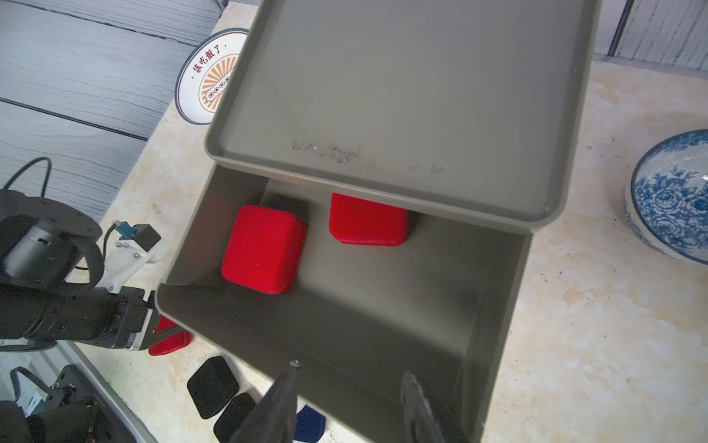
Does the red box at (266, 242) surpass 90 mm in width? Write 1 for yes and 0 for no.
0

